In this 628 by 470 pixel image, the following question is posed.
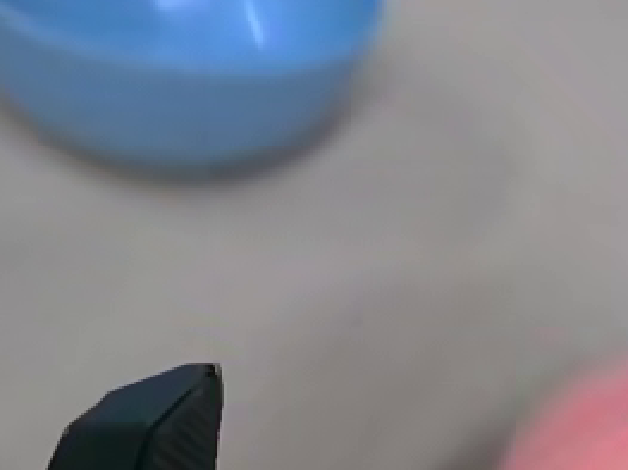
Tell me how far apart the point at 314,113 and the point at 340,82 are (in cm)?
1.2

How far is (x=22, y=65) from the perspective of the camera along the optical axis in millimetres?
239

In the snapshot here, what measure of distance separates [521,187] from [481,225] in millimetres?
33

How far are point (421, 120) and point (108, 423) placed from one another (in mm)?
277

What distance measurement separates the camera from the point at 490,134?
35.0cm

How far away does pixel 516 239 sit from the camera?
307 mm

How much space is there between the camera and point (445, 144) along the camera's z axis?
1.103 feet

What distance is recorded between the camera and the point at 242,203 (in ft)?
0.93

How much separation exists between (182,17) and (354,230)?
103 millimetres

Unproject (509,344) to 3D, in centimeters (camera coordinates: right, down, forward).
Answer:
(5.6, 3.2, 26.8)

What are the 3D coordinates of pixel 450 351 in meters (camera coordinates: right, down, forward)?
(0.038, 0.033, 0.259)

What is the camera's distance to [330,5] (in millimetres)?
325

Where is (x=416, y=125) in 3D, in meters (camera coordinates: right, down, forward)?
(0.037, -0.039, 0.340)

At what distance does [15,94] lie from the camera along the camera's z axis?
0.25 meters

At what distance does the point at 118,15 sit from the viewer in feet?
1.05

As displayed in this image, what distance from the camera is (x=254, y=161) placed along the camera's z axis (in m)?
0.30

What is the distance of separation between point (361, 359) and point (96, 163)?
0.10 meters
